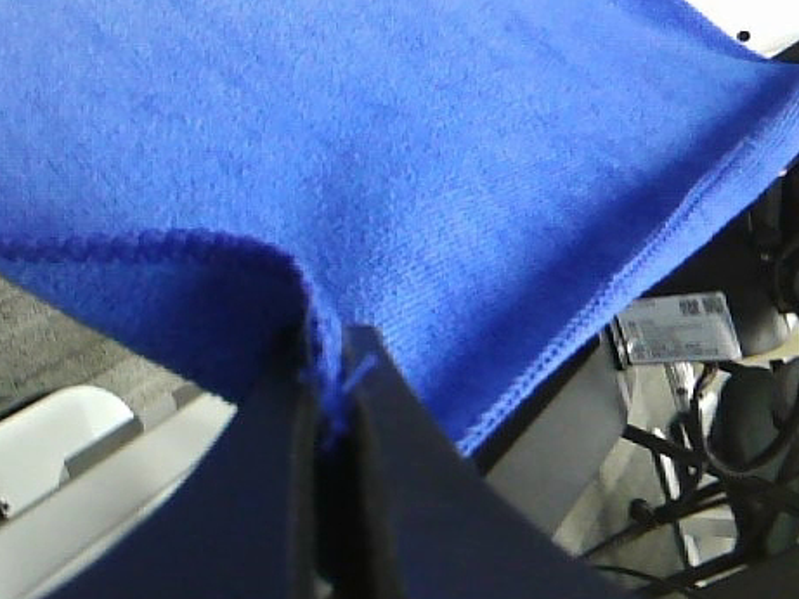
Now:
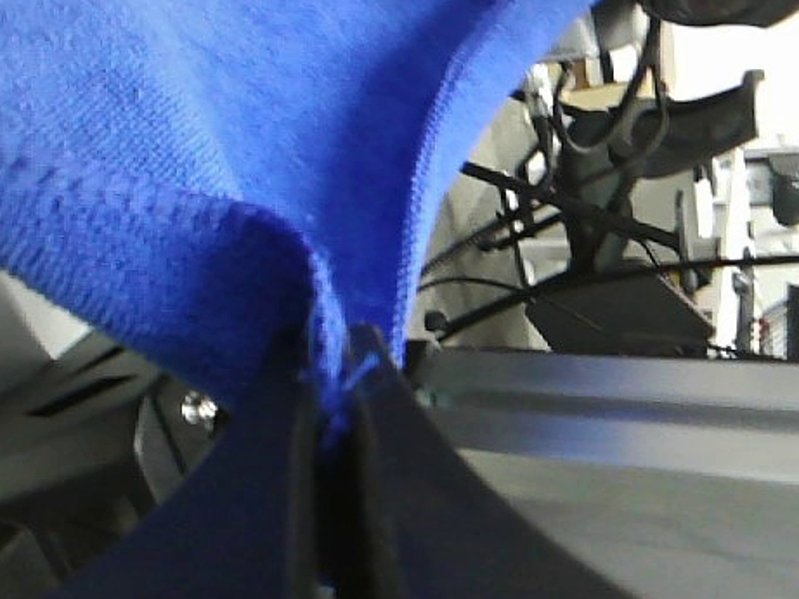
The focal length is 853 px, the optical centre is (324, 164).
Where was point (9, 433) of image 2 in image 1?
out of view
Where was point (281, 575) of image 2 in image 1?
on the gripper
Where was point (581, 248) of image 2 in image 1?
[749, 527]
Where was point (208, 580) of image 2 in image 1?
on the gripper
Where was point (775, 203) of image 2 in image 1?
out of view
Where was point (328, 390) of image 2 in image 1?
on the gripper
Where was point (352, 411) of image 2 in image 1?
on the gripper
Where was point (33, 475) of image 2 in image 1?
out of view
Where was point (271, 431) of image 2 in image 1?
on the gripper
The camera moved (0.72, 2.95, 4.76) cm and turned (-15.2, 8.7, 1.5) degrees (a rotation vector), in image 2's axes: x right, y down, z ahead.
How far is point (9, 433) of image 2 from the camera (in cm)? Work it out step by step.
In image 1: out of view, so can't triangulate
Depth ≈ 32.0 cm
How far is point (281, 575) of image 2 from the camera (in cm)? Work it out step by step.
In image 1: it moves with the camera, so can't triangulate
Depth ≈ 6.3 cm
